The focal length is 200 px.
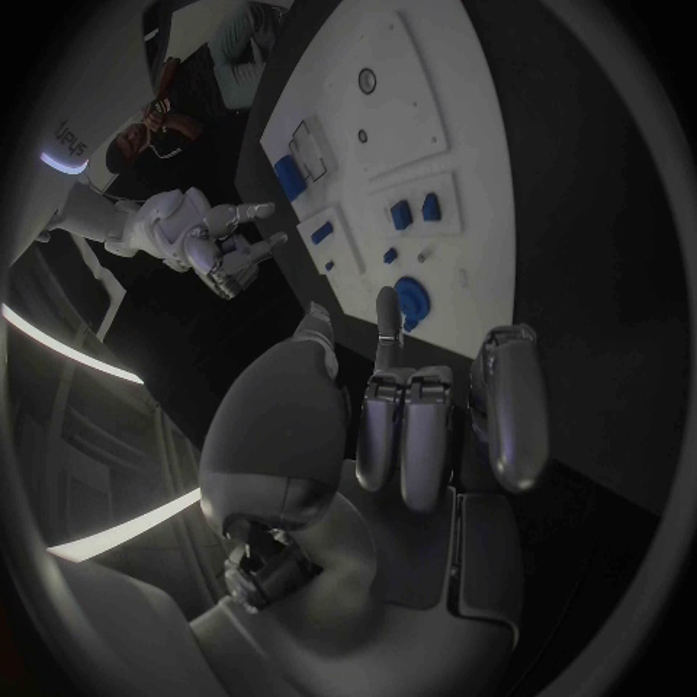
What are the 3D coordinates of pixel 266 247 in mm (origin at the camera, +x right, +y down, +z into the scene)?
(-110, -107, 229)

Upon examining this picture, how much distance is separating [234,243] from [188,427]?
142.2cm

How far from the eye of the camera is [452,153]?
12.8cm

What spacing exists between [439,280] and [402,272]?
5.9 centimetres

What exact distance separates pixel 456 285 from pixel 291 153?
313mm

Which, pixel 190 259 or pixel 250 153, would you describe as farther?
pixel 250 153

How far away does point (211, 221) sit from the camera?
218mm

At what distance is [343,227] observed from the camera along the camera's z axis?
28.9cm

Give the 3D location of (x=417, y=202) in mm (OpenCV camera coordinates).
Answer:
(71, -126, 180)

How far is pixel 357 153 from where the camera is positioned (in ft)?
0.613

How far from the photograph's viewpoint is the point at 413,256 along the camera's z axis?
0.796 ft

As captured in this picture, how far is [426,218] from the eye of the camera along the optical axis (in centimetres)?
16.8

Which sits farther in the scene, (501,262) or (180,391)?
(180,391)

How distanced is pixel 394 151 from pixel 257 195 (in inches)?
18.42

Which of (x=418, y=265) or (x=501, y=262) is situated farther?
(x=418, y=265)

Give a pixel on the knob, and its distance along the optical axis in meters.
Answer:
(411, 304), 0.273 meters

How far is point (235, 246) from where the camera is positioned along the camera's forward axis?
0.783ft

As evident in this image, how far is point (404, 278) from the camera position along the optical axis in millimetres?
275
